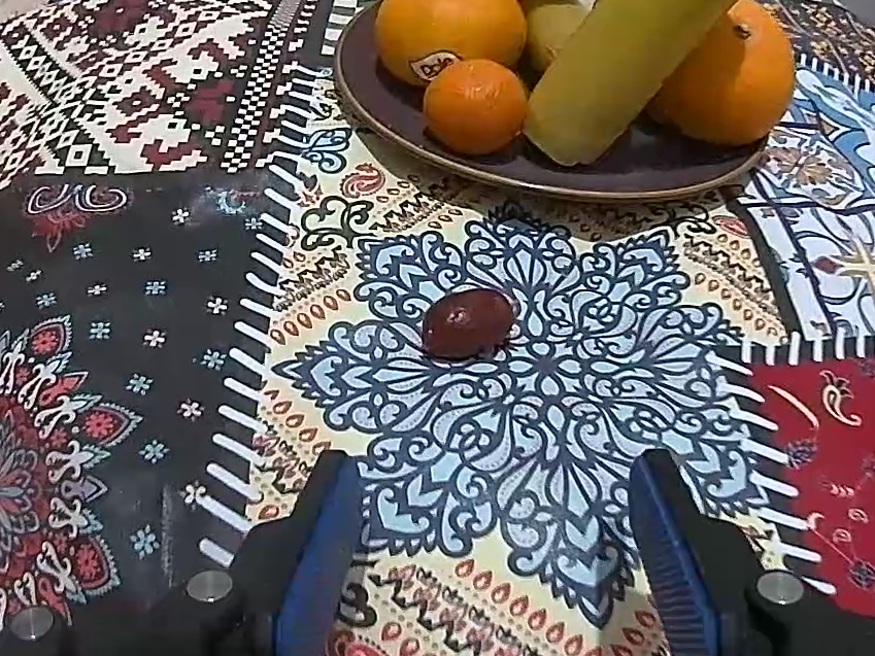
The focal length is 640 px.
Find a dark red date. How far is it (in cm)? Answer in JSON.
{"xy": [471, 321], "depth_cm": 17.6}
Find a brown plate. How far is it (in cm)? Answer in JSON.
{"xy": [648, 163], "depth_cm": 24.5}
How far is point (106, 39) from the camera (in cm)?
25.4
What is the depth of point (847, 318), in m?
0.205
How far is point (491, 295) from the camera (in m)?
0.182
